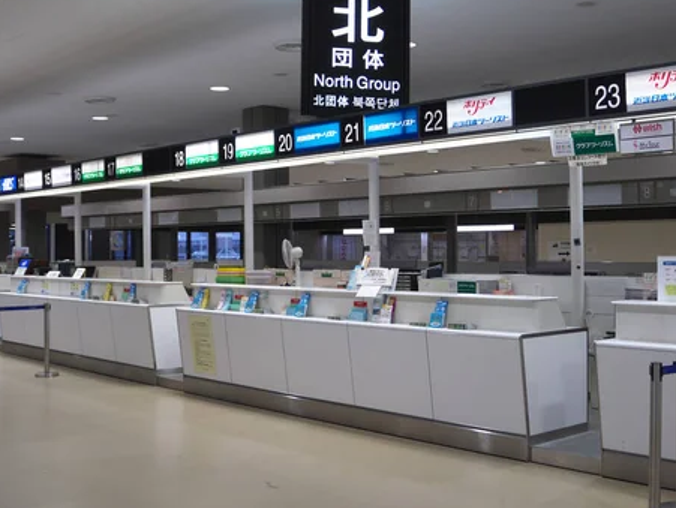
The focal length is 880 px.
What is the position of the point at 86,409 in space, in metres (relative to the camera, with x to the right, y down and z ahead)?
(-2.46, 1.52, 8.66)

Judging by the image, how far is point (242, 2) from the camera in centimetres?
753

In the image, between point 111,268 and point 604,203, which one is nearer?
point 604,203

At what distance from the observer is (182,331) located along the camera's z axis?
31.4ft

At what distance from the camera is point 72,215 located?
20.7 meters

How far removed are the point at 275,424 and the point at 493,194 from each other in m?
5.45

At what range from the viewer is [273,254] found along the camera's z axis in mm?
15661

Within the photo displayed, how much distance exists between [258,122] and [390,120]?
17.6ft

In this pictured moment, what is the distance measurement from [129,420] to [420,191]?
6.22 meters

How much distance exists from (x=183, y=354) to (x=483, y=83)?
17.1 ft

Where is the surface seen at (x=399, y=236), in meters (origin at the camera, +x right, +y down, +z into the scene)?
(0.96, -0.28, 13.70)

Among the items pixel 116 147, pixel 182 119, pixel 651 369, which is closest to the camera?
pixel 651 369

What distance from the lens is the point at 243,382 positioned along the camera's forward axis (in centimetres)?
873

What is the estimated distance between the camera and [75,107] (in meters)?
12.8

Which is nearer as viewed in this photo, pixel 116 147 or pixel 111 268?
pixel 111 268

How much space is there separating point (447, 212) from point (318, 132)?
448cm

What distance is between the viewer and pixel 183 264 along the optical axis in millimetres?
17174

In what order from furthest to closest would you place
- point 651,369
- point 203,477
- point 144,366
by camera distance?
point 144,366
point 203,477
point 651,369

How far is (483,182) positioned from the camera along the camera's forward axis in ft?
39.3

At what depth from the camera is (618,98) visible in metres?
6.19

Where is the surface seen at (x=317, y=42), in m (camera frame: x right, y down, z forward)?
(-0.16, -1.59, 6.60)

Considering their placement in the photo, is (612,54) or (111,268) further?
(111,268)

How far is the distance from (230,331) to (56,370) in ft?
11.9
